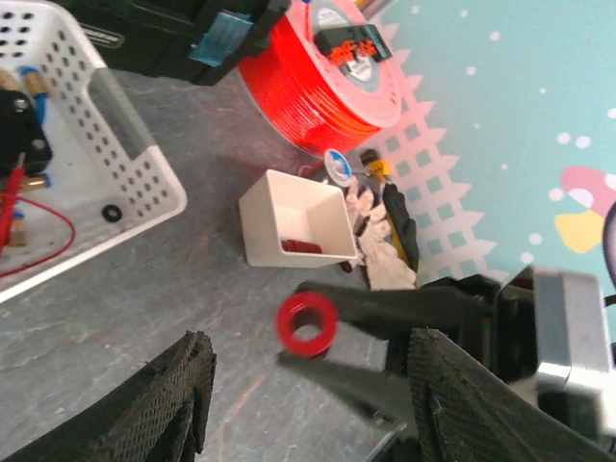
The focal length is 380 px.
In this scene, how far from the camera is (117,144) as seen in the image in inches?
14.08

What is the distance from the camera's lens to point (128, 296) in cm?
36.8

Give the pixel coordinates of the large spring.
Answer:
[308, 324]

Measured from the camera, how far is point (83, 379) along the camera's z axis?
1.045 ft

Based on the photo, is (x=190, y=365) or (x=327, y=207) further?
(x=327, y=207)

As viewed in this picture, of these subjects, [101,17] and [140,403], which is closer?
[140,403]

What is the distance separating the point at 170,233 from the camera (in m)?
0.423

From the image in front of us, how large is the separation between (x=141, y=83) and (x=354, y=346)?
0.463 meters

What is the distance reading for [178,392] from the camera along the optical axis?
2.93 inches

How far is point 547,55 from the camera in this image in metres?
0.646

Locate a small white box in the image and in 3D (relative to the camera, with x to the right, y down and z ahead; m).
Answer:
(260, 226), at (-0.072, -0.020, 0.468)

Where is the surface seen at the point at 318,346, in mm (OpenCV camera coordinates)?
(-1, 49, 181)

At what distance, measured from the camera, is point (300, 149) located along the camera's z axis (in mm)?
655

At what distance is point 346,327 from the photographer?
0.590 metres

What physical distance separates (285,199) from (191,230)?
0.152 meters

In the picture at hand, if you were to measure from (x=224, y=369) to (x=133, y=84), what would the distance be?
34.9 cm

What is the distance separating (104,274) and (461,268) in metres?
0.672

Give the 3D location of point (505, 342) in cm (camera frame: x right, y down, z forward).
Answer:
(8.3, 4.4, 17.2)

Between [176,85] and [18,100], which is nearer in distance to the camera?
[18,100]
